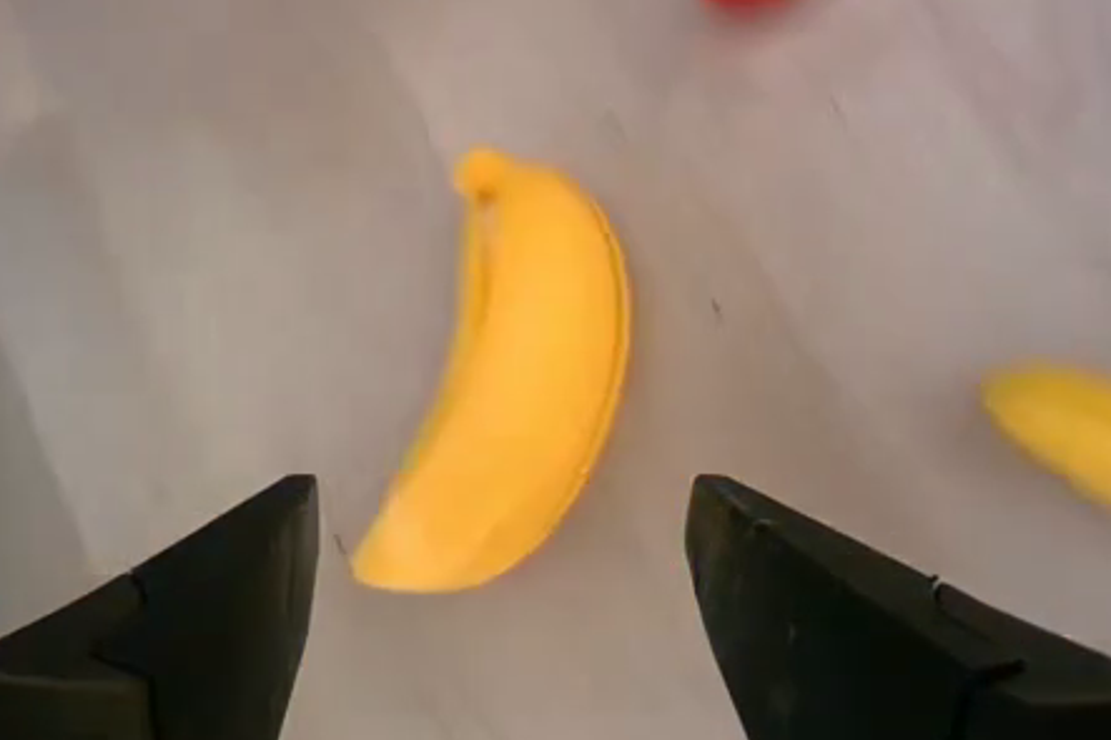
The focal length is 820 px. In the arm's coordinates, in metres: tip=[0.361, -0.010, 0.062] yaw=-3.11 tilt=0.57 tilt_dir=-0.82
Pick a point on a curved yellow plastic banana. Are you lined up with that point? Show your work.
Curved yellow plastic banana: pixel (492, 475)
Where the gripper would land: (593, 487)
Error right in the picture: about -0.016 m
Error up in the picture: about 0.003 m
Picture right, in the arm's axes = (cos(yaw), sin(yaw)) = (cos(-3.11), sin(-3.11)) = (-1.000, -0.032)
Picture up, in the arm's axes = (-sin(yaw), cos(yaw)) = (0.032, -1.000)
Move = error right * picture right + error up * picture up = -0.016 * (-1.000, -0.032) + 0.003 * (0.032, -1.000) = (0.016, -0.002) m
New position = tip + move = (0.361, -0.010) + (0.016, -0.002) = (0.377, -0.012) m
Length of the move = sqrt(0.016^2 + (-0.002)^2) = 0.016 m
Lined up (within 0.02 m)? 0.016 < 0.02, so yes
